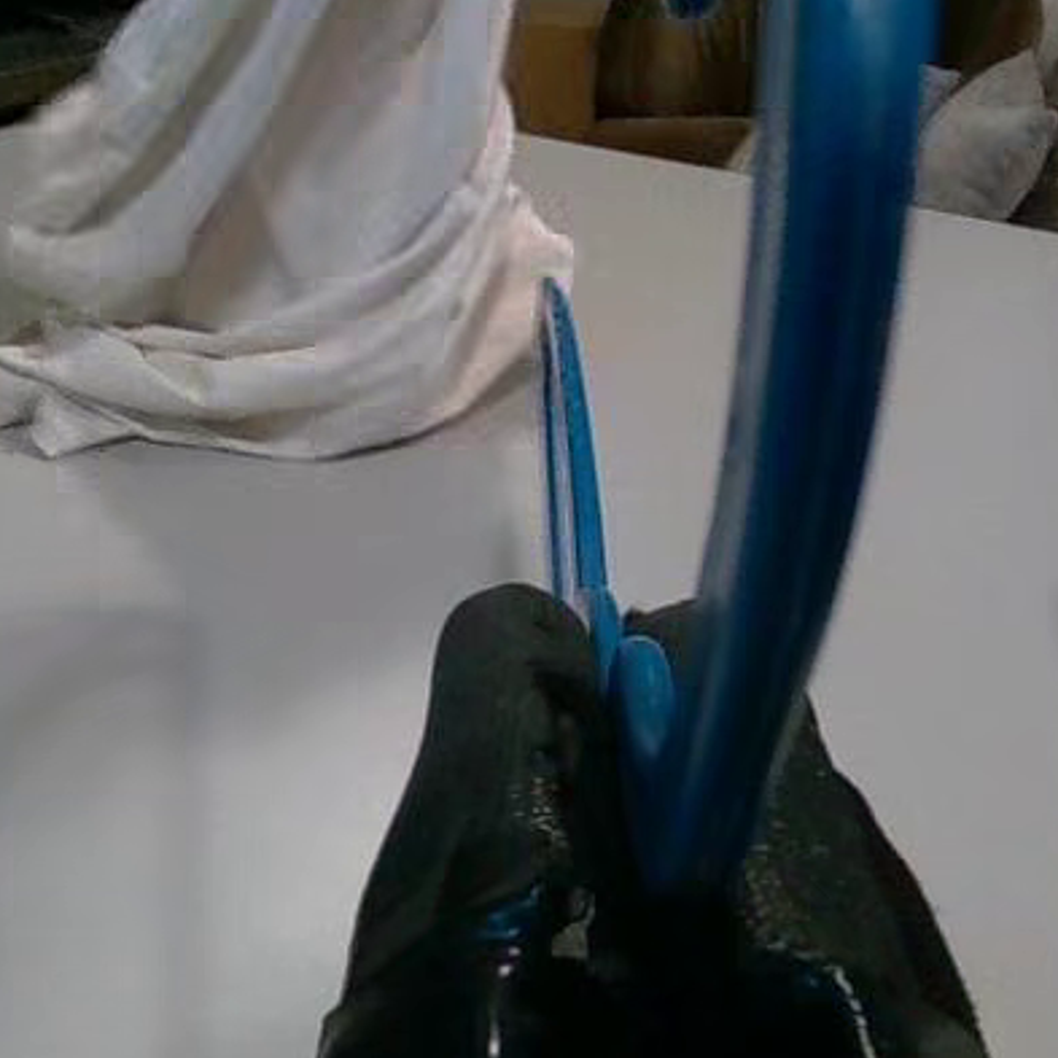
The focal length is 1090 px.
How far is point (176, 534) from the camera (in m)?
0.340
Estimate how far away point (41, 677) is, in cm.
28.5
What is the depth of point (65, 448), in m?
0.371
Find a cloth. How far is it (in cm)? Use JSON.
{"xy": [289, 257], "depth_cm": 37.0}
